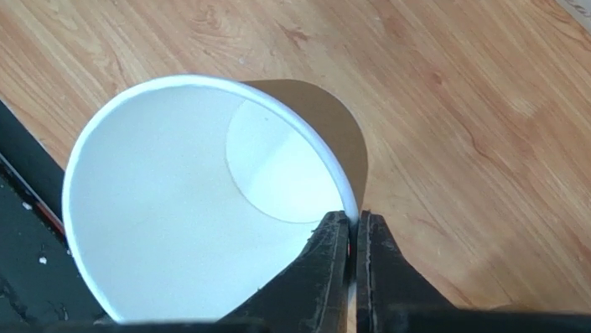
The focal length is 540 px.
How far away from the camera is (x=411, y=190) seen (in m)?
0.403

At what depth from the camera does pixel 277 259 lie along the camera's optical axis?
0.697 ft

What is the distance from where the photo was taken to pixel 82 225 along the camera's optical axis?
6.53 inches

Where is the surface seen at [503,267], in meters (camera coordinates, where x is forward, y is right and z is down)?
(0.396, 0.158, 0.077)

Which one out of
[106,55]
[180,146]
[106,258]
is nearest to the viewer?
[106,258]

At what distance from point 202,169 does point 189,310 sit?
55 millimetres

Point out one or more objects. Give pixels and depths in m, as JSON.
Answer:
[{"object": "lidless kraft-brown paper cup", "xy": [162, 202], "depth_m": 0.194}]

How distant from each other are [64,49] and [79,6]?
3.5cm

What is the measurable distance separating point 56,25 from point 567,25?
1.274 feet

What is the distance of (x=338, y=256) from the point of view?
10.7 centimetres

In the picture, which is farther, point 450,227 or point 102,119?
point 450,227

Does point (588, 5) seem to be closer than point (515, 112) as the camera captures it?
Yes

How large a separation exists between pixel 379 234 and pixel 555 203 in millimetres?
321

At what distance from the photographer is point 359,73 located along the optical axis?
40.5 cm

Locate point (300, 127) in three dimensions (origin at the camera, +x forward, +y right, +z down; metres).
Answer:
(0.135, 0.002, -0.010)

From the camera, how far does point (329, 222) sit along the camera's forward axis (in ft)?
0.432

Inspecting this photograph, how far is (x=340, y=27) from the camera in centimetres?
40.5

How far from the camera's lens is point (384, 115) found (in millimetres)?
403
